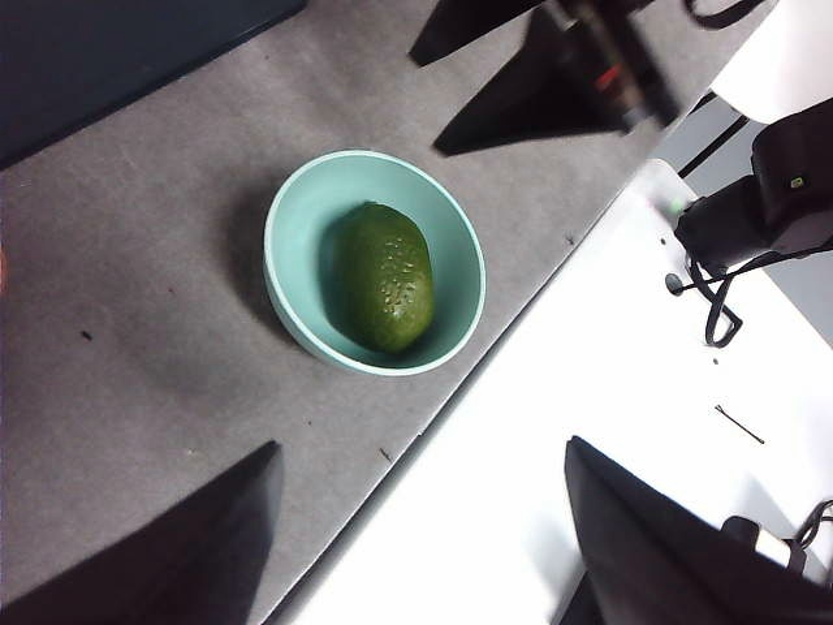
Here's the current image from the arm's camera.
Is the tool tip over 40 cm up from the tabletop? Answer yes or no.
No

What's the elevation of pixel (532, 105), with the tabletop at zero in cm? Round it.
It's 14 cm up.

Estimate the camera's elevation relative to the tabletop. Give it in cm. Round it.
The camera is at 31 cm.

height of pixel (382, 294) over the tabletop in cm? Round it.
Its height is 4 cm.

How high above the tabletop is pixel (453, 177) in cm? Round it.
Its height is 0 cm.

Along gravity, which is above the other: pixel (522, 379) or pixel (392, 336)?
It's pixel (392, 336).

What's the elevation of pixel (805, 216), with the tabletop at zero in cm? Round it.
Its height is 12 cm.

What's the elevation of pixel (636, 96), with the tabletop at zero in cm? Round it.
It's 17 cm up.

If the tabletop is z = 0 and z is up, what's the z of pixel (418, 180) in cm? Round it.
Its height is 5 cm.

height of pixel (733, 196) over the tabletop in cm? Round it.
Its height is 7 cm.

